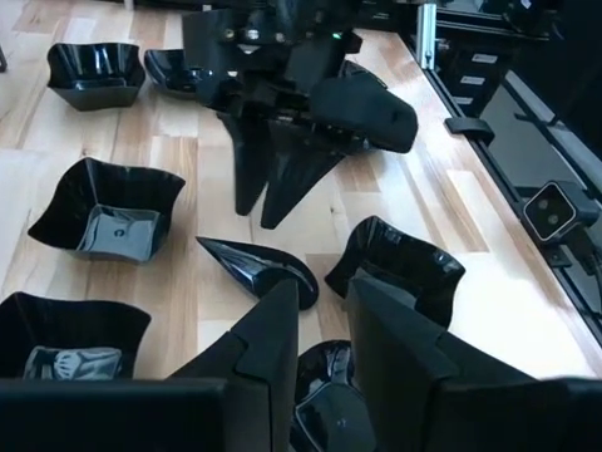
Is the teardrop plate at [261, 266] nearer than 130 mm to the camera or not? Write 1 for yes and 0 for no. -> 0
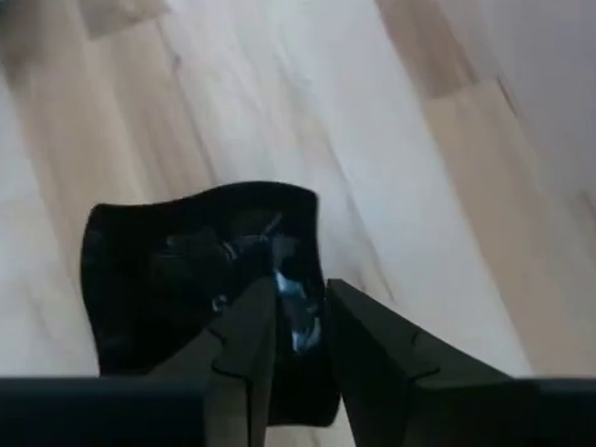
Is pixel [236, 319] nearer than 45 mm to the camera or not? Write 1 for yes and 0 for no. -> 0
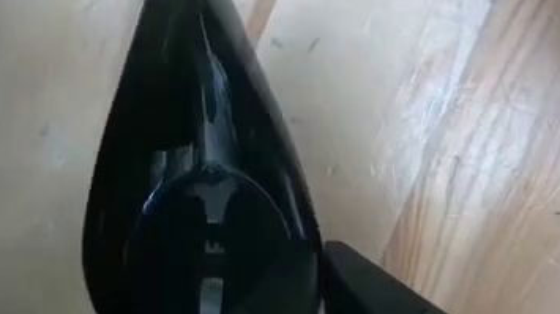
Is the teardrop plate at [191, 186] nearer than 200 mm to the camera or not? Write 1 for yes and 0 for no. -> 1
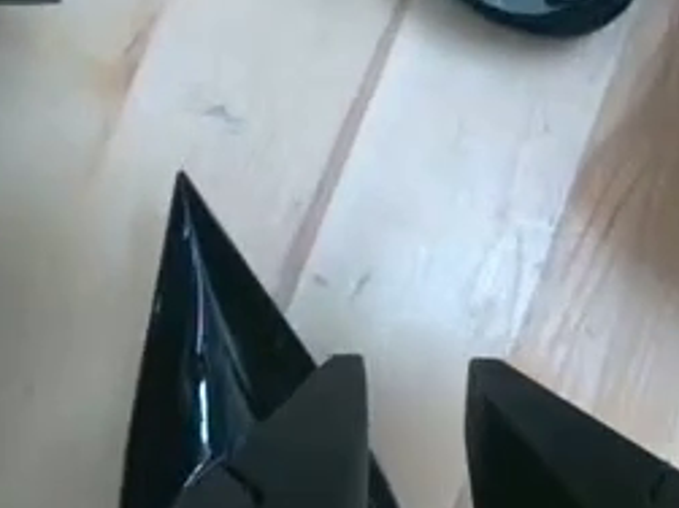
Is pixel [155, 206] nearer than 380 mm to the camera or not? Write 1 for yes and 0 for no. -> 1
